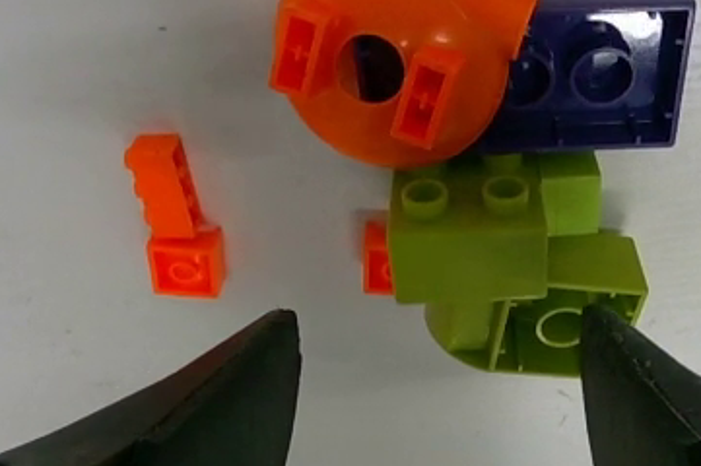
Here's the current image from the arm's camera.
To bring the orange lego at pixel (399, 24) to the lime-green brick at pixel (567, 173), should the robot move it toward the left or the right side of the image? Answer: right
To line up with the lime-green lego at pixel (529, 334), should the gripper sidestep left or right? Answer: right
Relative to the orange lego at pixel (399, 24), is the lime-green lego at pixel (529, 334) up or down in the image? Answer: down
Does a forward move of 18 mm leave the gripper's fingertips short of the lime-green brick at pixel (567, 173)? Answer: yes
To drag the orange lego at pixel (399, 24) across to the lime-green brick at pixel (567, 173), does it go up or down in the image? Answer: down
